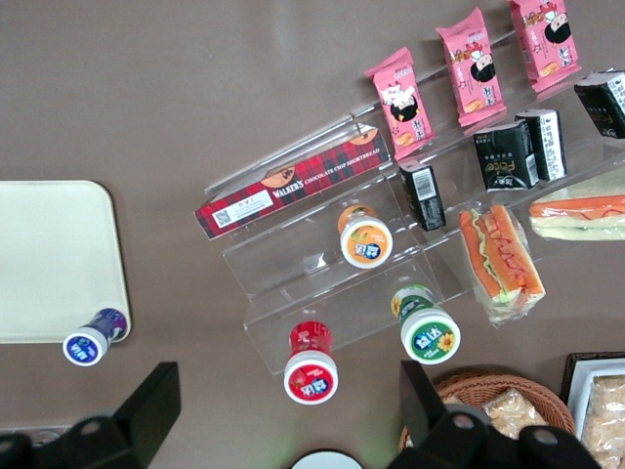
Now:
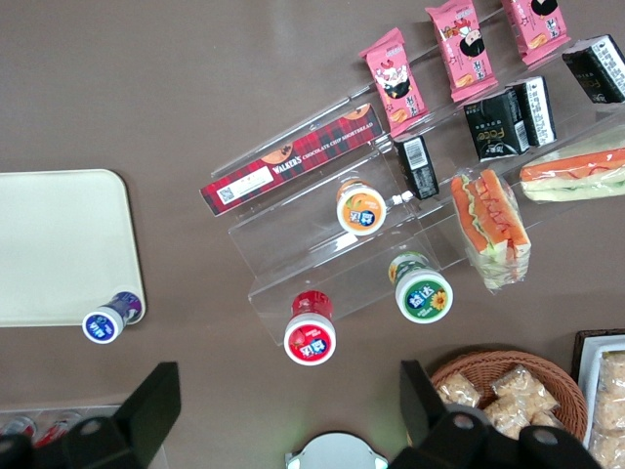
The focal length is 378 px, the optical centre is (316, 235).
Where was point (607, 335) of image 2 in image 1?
[598, 359]
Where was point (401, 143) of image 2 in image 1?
[410, 172]
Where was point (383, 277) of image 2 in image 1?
[384, 307]
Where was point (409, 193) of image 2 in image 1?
[414, 222]
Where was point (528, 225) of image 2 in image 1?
[535, 259]
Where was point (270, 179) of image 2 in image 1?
[270, 203]
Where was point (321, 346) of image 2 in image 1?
[323, 386]
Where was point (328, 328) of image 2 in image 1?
[330, 367]
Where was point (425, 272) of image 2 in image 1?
[433, 312]
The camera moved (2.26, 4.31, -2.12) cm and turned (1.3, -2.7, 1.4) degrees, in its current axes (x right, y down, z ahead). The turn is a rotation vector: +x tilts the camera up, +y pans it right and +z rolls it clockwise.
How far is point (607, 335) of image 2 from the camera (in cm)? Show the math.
In image 1: (598, 359)
Lens distortion: small
With the camera's turn undone = (598, 359) rotated by (-1.3, 2.7, -1.4) degrees = (632, 366)
Disparity in y = 366 - 335 = 31 px
Pixels from centre = 366 - 235 = 131 px
Depth = (focal length · move down - pixels from centre · move ahead) / disparity = (378 · 4.31 - 131 · (-2.12)) / 31 = (1629.18 - (-277.72)) / 31 = 1906.9 / 31 = 61.5 cm
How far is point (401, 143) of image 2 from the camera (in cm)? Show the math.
In image 1: (410, 172)
Lens distortion: small
With the camera's turn undone = (410, 172) rotated by (-1.3, 2.7, -1.4) degrees = (427, 178)
Disparity in y = 178 - 143 = 35 px
Pixels from centre = 178 - 235 = -57 px
Depth = (focal length · move down - pixels from centre · move ahead) / disparity = (378 · 4.31 - (-57) · (-2.12)) / 35 = (1629.18 - 120.84) / 35 = 1508.34 / 35 = 43.1 cm
